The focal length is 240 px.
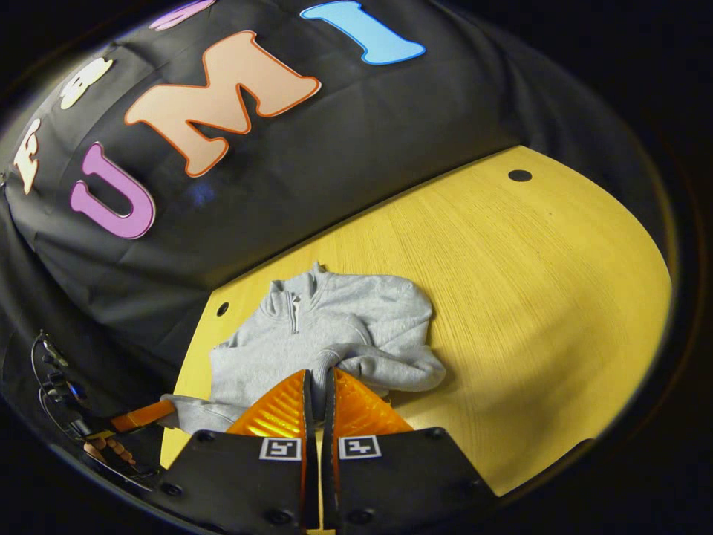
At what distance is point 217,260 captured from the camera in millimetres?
542

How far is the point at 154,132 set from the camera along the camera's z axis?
26.8cm

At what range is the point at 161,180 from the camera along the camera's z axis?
0.348 m

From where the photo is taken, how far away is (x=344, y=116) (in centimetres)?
37.2

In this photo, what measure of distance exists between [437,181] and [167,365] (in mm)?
1321

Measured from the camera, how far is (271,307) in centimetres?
46.0

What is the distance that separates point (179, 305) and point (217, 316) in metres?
0.192

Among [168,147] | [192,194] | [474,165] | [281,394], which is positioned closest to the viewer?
[281,394]

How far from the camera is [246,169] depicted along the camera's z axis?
40.7cm

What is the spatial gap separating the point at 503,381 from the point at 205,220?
2.075 feet

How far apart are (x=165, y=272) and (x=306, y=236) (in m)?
0.419

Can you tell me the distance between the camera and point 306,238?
603 mm

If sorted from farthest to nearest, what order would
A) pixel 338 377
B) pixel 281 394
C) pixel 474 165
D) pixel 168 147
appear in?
1. pixel 474 165
2. pixel 168 147
3. pixel 338 377
4. pixel 281 394

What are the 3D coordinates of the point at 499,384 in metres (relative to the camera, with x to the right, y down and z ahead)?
(0.174, 0.148, 0.207)

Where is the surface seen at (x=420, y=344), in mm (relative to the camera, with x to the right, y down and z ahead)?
(82, 106, 274)

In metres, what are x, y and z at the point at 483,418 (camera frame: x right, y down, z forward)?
(0.153, 0.186, 0.186)

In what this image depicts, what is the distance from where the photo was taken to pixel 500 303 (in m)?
0.279

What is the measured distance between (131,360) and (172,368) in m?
0.218

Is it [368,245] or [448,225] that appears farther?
[368,245]

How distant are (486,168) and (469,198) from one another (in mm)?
155

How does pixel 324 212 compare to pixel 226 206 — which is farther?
pixel 324 212

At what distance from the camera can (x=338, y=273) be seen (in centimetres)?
48.8

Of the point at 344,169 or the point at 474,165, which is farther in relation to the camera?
the point at 474,165
